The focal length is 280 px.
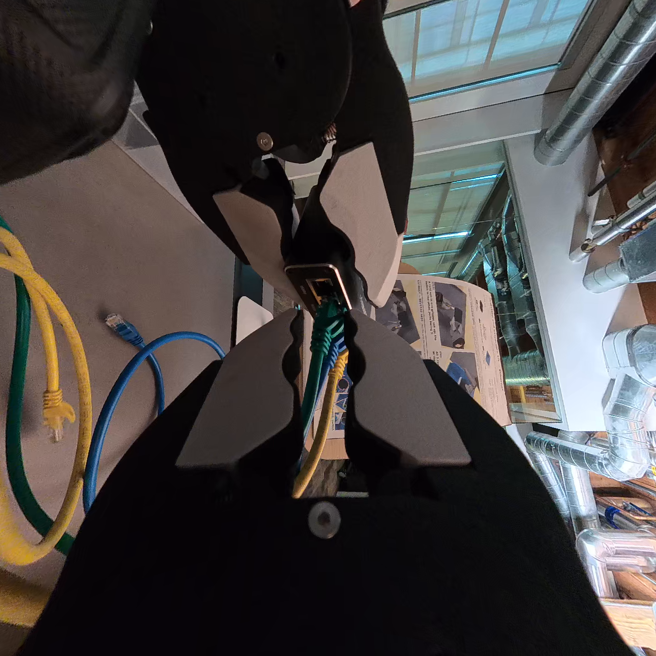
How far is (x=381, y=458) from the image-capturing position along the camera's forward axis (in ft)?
0.22

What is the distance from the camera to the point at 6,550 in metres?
0.10

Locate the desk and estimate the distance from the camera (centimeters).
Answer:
(117, 248), 28.2 centimeters

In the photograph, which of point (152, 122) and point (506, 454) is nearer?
point (506, 454)

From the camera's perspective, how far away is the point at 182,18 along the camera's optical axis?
7.8cm

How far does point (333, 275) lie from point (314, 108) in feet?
0.20

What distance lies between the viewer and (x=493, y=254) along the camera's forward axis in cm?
410.0

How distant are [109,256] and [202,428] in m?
0.29

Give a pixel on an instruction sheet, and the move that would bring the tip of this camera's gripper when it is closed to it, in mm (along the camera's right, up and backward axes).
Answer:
(458, 340), offset (242, -30, -365)

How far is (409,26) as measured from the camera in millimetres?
2290

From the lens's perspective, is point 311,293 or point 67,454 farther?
point 67,454

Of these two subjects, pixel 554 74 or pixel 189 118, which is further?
pixel 554 74

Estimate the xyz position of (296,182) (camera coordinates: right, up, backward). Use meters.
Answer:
(-0.408, 1.897, -3.592)

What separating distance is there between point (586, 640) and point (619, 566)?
12.627ft

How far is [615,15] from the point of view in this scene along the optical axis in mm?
2197

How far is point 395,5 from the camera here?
216.2 cm

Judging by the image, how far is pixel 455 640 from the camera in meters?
0.04

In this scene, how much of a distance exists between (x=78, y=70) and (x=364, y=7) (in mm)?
79

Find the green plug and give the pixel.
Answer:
[328, 319]

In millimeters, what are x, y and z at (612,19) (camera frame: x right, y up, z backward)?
(2295, 2485, -2218)
